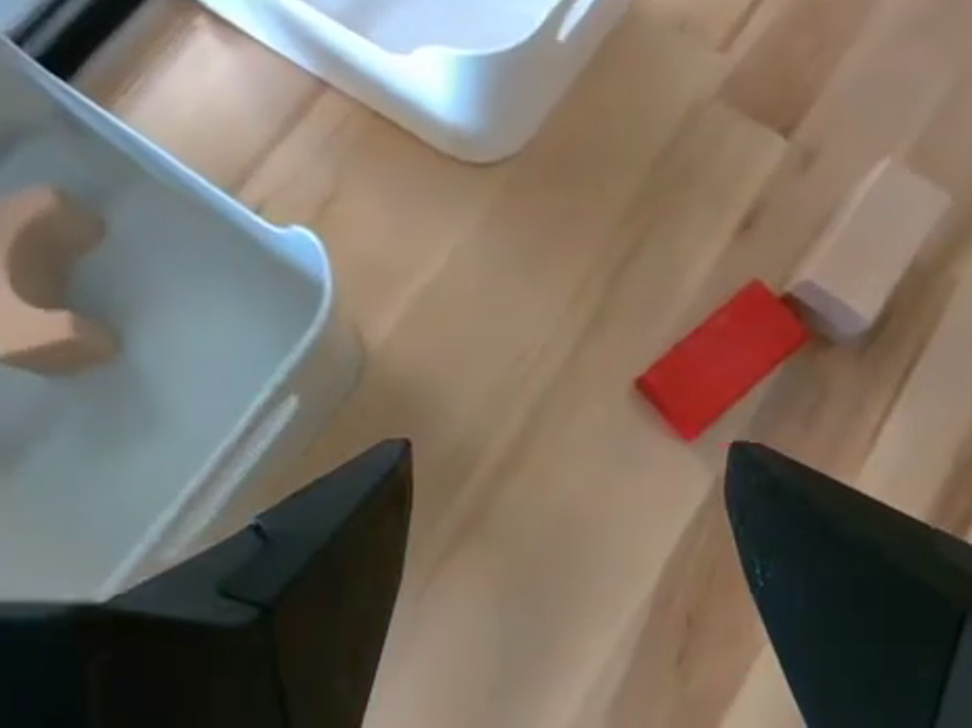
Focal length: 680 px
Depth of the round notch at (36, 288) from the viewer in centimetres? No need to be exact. Approximately 25 centimetres.
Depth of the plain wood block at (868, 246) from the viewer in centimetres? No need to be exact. Approximately 25 centimetres.
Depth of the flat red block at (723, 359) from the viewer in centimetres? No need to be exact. Approximately 25 centimetres.
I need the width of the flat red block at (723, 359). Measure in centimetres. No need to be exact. Probably around 3 centimetres.
